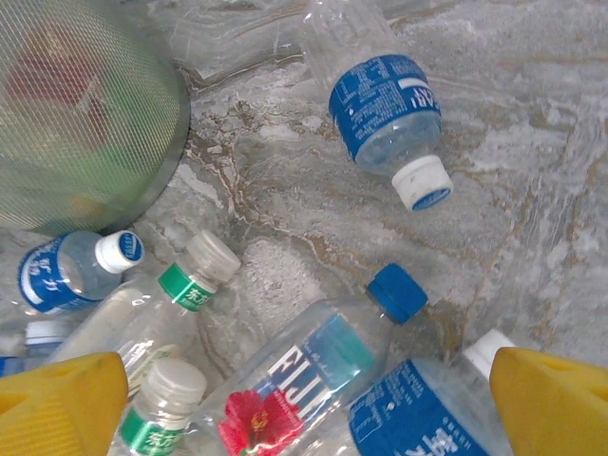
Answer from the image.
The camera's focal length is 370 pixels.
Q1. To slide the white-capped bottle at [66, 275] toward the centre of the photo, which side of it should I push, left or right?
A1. Left.

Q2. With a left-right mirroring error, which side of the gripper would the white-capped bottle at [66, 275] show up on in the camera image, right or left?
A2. Right.

